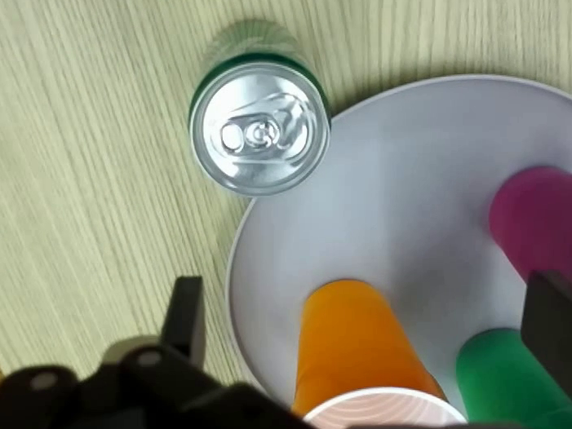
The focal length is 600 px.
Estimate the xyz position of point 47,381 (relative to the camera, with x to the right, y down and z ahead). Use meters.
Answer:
(-0.043, 0.030, 0.104)

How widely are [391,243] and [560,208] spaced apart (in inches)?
3.96

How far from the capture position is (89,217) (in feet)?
1.19

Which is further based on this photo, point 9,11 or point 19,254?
point 19,254

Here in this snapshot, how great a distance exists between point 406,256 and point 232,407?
295 millimetres

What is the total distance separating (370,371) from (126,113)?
19.4 centimetres

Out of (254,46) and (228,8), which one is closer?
(254,46)

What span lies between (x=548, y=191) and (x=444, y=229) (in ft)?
0.22

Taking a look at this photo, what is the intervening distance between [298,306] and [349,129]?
0.384 feet

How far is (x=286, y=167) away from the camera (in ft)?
0.79

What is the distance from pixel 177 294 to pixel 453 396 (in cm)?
33.2

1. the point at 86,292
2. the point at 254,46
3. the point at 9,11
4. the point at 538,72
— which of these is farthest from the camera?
the point at 86,292

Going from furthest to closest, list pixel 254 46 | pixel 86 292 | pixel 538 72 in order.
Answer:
pixel 86 292
pixel 538 72
pixel 254 46

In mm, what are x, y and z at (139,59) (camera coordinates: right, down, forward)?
(-81, -85, 328)

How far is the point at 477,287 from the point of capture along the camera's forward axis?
15.29 inches

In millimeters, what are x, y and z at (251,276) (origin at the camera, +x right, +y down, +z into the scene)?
(-22, 39, 369)

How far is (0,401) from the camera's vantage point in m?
0.10

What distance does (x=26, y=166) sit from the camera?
1.141ft

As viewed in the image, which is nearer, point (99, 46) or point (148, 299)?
point (99, 46)

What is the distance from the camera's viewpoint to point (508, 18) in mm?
331

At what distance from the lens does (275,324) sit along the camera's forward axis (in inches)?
15.07

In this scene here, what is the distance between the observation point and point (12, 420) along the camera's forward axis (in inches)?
3.73

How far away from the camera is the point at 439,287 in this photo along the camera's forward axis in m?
0.39
